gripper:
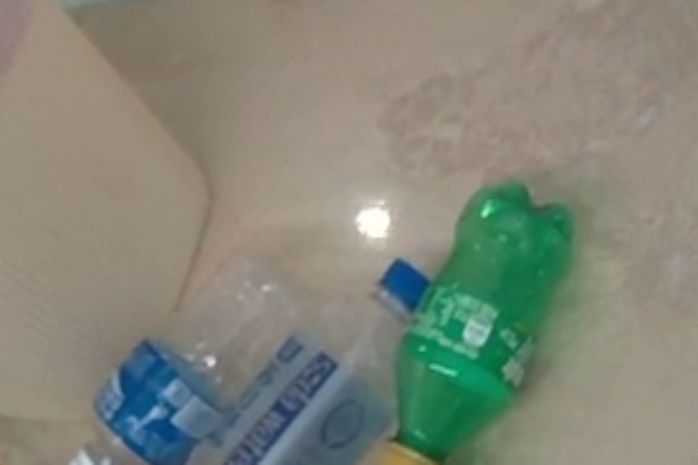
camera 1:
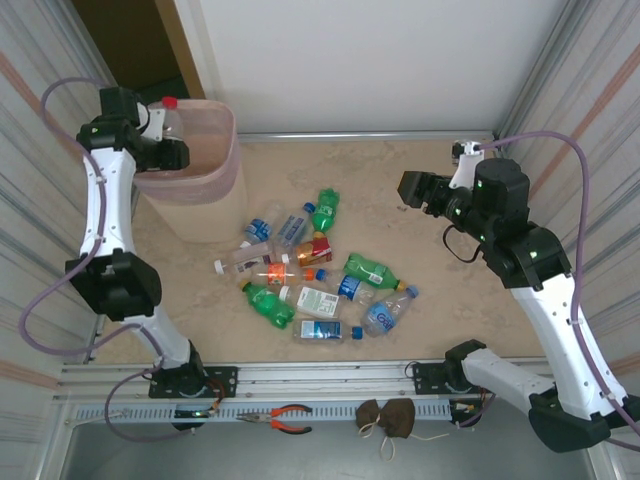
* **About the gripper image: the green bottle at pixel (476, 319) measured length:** 13.5 centimetres
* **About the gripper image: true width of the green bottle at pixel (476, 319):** 5.7 centimetres
